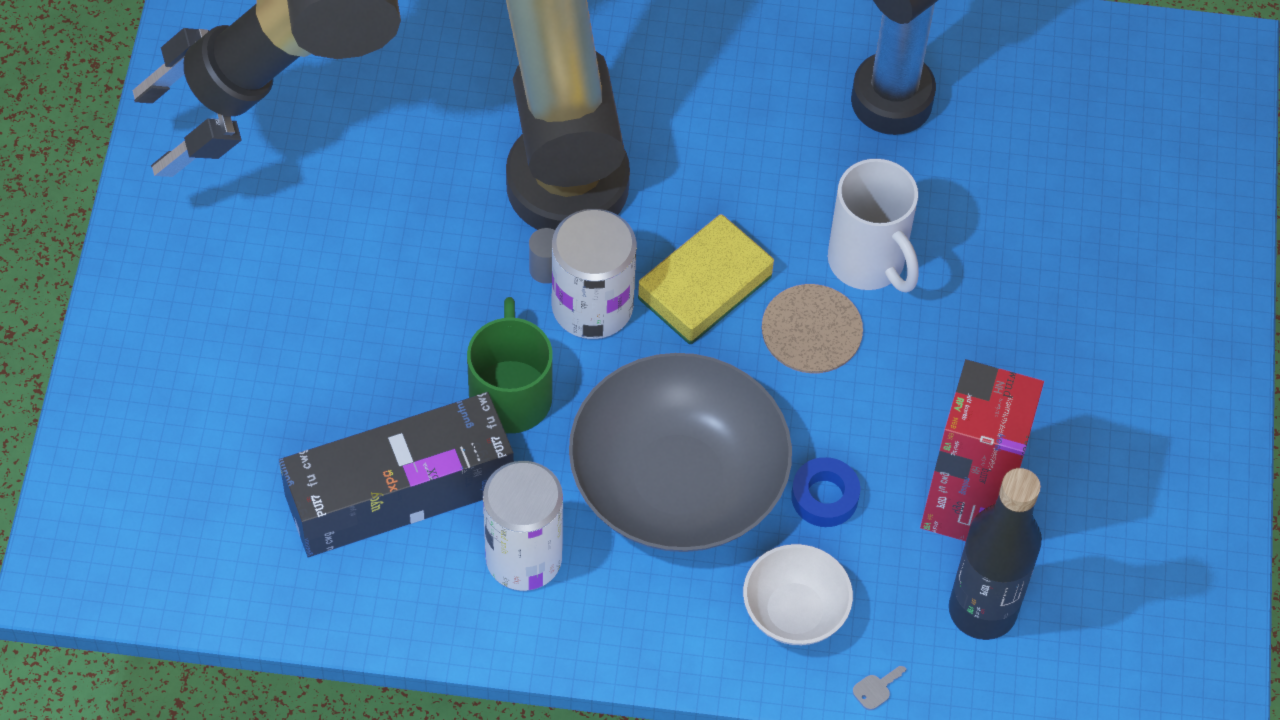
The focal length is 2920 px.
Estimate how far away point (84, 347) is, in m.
2.616
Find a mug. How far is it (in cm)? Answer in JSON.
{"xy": [512, 369], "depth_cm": 261.3}
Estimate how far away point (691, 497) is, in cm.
255.4
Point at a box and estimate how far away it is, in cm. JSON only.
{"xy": [979, 445], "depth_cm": 239.6}
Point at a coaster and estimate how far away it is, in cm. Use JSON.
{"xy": [812, 328], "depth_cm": 264.3}
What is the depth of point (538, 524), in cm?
240.7
